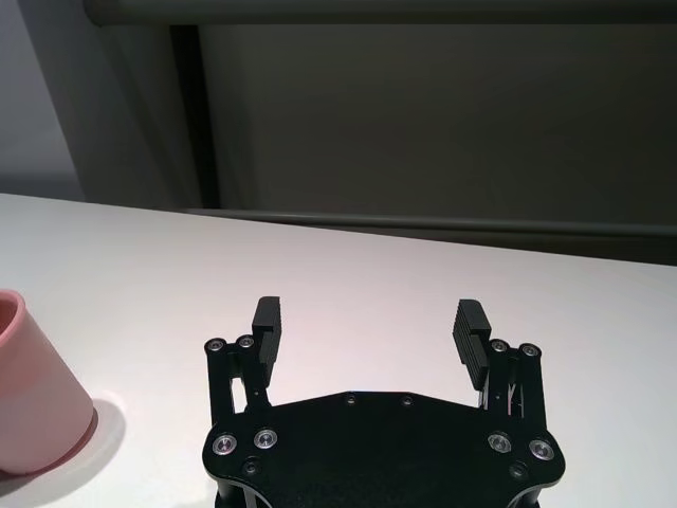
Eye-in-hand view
- distance from camera to the surface at (629, 57) in m?
= 0.760
- i need the depth for the surface at (357, 431)
Answer in m.
= 0.104
- Can you see whether the surface at (423, 93) or the surface at (214, 383) is farther from the camera?
= surface at (423, 93)
